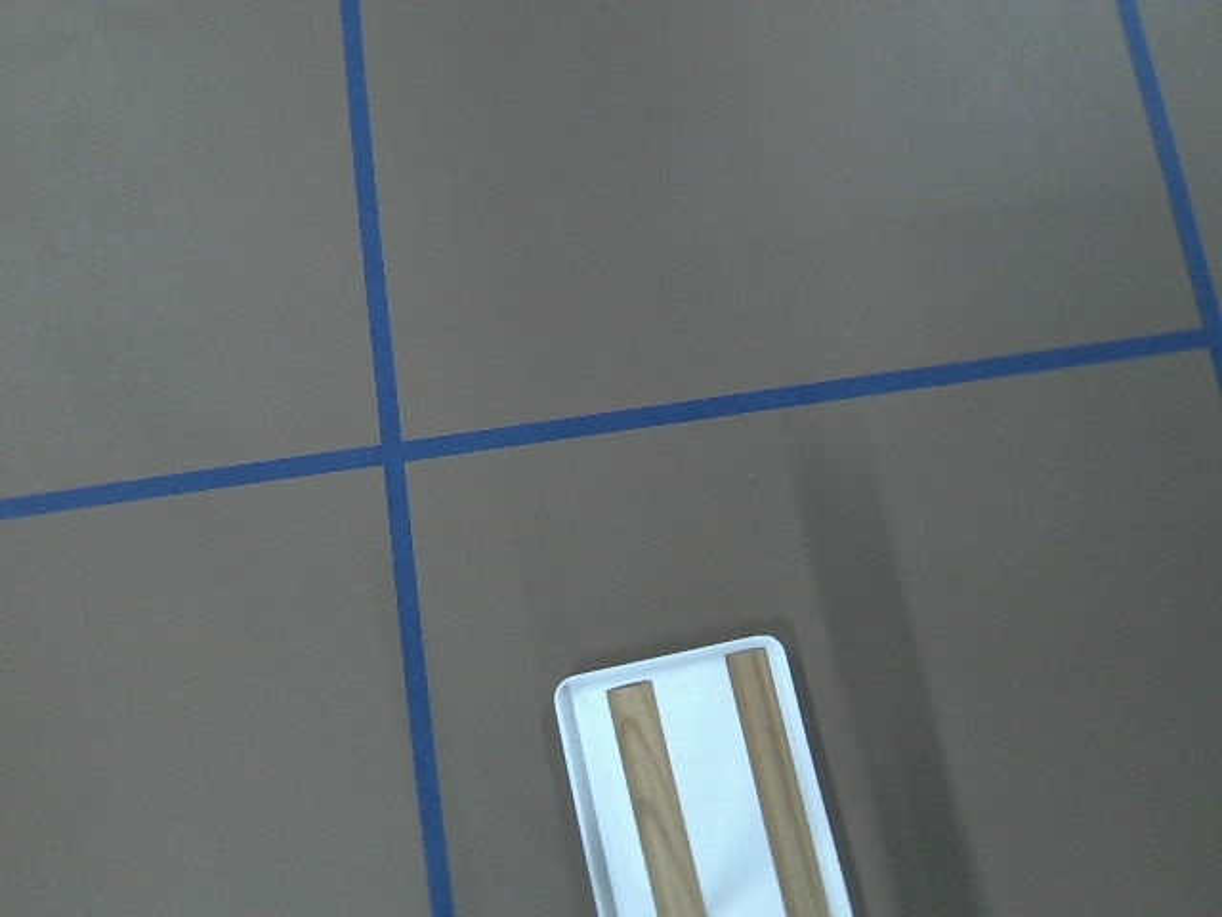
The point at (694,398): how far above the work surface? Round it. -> 0.00 meters
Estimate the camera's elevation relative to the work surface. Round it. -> 0.41 meters
